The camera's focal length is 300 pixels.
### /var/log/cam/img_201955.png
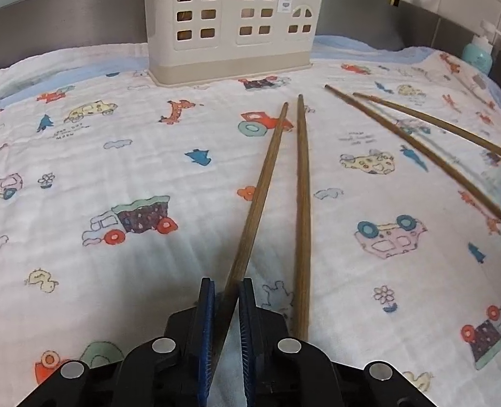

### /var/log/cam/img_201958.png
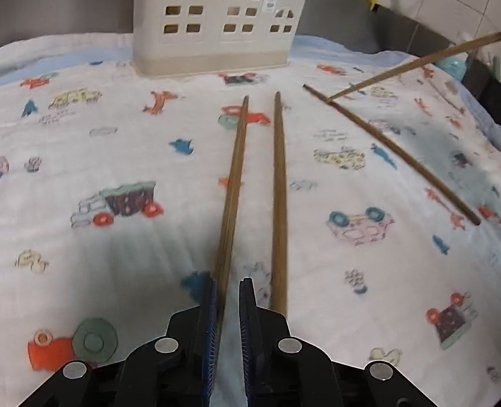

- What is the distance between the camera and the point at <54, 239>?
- 13.3 centimeters
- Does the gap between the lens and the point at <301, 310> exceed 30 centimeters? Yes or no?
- no
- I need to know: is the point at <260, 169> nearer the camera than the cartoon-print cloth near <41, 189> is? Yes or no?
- no
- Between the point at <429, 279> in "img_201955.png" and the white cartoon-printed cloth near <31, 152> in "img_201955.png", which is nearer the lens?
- the point at <429, 279> in "img_201955.png"
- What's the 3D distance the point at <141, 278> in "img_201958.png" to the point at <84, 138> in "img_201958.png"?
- 12.3 centimeters
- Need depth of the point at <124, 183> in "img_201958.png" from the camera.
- 17.1 centimeters
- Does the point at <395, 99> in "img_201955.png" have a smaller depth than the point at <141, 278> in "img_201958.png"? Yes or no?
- no
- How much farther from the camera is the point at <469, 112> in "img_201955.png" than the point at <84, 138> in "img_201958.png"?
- 15.3 centimeters
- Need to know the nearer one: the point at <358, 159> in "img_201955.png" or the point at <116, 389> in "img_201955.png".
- the point at <116, 389> in "img_201955.png"
